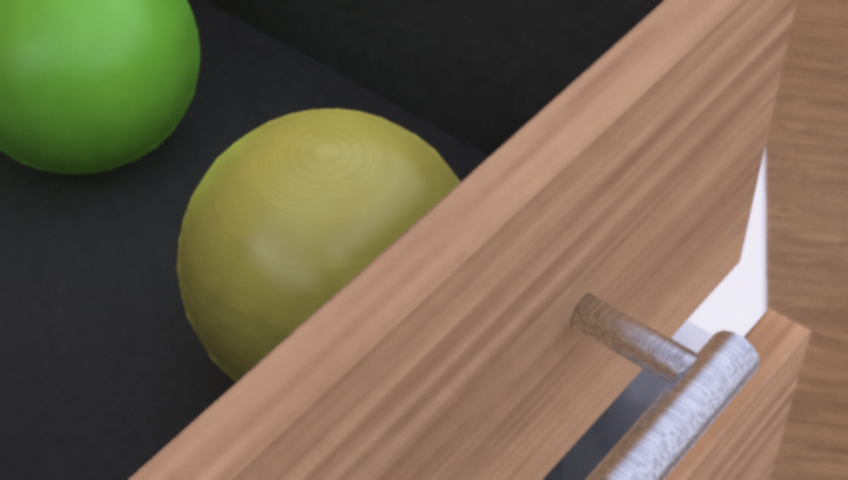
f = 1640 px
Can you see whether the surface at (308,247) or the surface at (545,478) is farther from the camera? I think the surface at (545,478).
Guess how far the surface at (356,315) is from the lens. That's 26.4 centimetres.
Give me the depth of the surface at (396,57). It's roughly 43.2 centimetres from the lens.
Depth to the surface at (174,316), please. 39.2 centimetres from the camera.
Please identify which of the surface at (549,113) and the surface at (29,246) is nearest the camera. Going with the surface at (549,113).
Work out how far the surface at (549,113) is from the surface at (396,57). They're about 14.1 centimetres apart.
